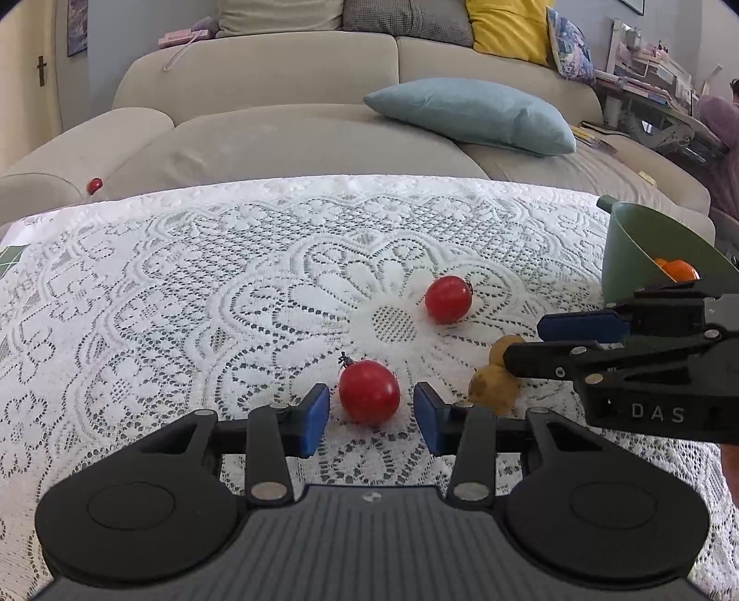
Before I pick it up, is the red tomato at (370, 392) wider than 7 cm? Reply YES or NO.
NO

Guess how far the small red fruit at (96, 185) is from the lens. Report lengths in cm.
Approximately 46 cm.

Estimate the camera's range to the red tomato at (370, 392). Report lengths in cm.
16 cm or so.

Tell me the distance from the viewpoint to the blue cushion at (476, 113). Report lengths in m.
It's roughly 0.59 m from the lens.

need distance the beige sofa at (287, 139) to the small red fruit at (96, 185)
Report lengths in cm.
I'd say 38 cm.

